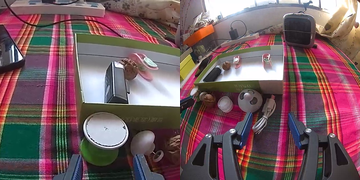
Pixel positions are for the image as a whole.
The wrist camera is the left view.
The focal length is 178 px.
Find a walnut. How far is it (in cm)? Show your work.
Pixel: (130, 68)
Endpoints: (126, 58), (134, 78)
Apparent span = √((134 − 126)² + (78 − 58)²) = 22 px
Real span ≈ 2.8 cm
Depth = focal length × real span / apparent span = 178 × 2.8 / 22 = 22.7 cm
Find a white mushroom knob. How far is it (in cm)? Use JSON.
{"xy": [143, 141], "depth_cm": 14.1}
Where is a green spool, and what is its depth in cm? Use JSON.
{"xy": [104, 137], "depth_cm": 12.5}
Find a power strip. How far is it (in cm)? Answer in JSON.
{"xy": [58, 8], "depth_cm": 38.1}
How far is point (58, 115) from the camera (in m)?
0.17
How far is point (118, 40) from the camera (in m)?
0.25
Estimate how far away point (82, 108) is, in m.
0.14
